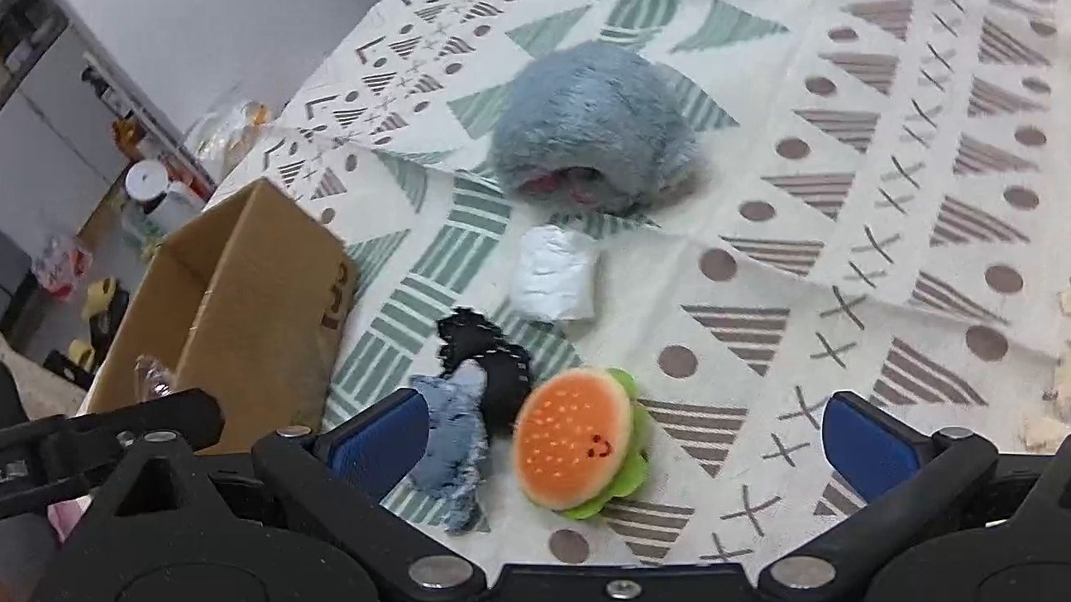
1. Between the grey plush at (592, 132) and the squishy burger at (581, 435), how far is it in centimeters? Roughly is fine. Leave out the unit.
13
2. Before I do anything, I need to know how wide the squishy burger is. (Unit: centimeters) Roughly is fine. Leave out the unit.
5
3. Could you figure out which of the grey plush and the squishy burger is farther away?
grey plush
